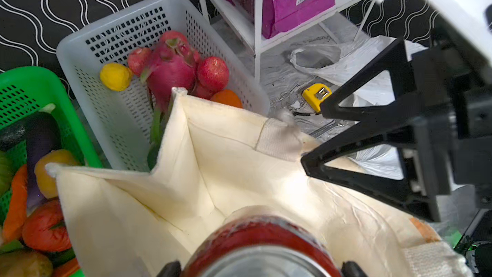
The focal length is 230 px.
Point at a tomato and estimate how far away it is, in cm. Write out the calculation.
Pixel: (43, 230)
Opposite edges: (37, 208), (49, 251)
Span in pixels = √((49 - 37)² + (251 - 208)²) = 45 px
Physical span ≈ 6.2 cm
Depth = focal length × physical span / span in pixels = 230 × 6.2 / 45 = 31.7 cm
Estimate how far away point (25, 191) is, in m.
0.40
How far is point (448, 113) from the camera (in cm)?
9.6
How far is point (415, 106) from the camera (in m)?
0.10
